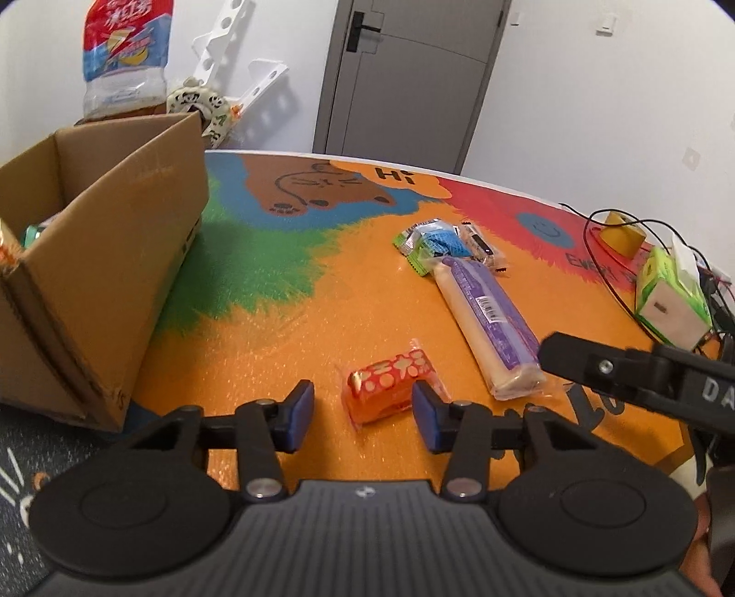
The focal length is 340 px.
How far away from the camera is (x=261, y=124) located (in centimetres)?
159.2

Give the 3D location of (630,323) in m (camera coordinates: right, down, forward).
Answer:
(0.291, 0.018, 0.292)

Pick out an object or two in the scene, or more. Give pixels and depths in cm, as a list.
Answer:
- small red-orange snack packet (388, 388): 14.9 cm
- green packet (416, 250): 27.6 cm
- open cardboard box (92, 257): 9.7 cm
- long purple biscuit pack (489, 317): 20.2 cm

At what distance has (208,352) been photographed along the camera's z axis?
0.584 ft

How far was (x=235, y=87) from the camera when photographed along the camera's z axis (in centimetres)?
142.1

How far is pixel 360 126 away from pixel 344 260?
1.698 m

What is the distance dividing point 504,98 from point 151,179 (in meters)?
1.787

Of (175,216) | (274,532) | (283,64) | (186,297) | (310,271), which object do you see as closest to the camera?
(274,532)

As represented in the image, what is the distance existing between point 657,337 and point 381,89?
1.744 m

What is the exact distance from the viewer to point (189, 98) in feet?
3.732

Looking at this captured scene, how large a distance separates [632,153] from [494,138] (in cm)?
91.4

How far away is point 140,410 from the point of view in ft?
0.463

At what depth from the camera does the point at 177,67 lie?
1240 mm

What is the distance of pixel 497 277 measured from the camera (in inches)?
11.58

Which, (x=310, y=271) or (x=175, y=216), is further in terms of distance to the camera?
(x=310, y=271)

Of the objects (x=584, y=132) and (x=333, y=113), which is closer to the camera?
(x=584, y=132)

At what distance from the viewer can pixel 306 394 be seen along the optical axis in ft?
0.425

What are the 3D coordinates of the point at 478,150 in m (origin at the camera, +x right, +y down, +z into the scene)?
(0.630, -0.861, 1.678)
